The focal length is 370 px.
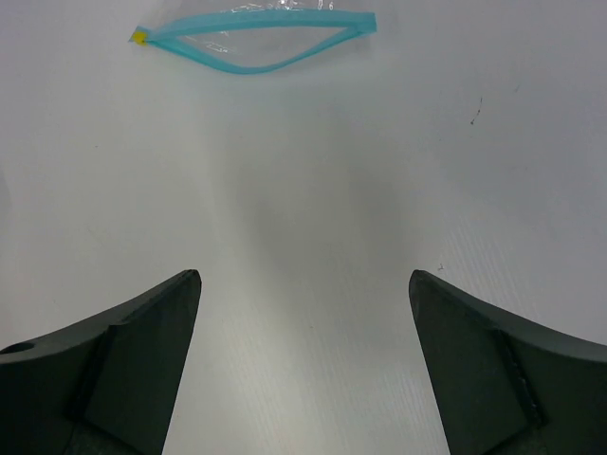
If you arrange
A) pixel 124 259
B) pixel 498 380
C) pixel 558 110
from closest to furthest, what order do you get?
1. pixel 498 380
2. pixel 558 110
3. pixel 124 259

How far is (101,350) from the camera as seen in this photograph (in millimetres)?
80

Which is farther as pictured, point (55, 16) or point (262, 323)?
point (55, 16)

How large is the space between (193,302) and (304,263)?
0.589ft

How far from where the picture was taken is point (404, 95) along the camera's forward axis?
310mm

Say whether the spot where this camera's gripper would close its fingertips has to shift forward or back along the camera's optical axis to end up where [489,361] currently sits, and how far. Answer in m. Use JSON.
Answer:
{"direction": "back", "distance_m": 0.063}

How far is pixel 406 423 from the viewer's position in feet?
1.00

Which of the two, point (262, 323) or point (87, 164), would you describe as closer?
point (262, 323)

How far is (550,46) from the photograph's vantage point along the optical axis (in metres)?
0.29

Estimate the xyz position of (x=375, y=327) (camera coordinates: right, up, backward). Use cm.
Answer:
(5.7, -8.0, -30.9)

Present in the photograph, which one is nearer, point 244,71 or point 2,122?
point 244,71

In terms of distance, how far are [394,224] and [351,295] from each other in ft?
0.23

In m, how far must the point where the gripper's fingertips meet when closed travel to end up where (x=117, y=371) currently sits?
0.08

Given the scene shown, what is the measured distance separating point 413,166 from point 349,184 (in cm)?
5.5

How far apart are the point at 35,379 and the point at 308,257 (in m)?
0.26

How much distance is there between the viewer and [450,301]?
0.11 metres

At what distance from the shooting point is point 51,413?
6.5 centimetres

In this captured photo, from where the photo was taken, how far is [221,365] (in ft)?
1.08

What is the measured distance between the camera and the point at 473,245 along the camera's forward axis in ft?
0.98

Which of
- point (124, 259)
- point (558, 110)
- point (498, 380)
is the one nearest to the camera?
point (498, 380)

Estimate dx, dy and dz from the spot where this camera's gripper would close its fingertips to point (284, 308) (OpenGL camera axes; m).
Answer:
(-0.018, -0.047, -0.172)

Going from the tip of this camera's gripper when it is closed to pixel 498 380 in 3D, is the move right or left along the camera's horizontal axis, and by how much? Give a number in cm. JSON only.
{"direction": "right", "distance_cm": 4.4}

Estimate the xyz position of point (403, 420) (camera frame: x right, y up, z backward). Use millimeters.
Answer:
(80, -156, -305)

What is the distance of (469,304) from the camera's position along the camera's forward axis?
0.350 ft

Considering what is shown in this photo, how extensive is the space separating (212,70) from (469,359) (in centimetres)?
32.4

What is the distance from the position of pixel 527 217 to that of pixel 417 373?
0.15 metres

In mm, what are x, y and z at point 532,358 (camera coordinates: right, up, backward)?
(43, -24, -70)
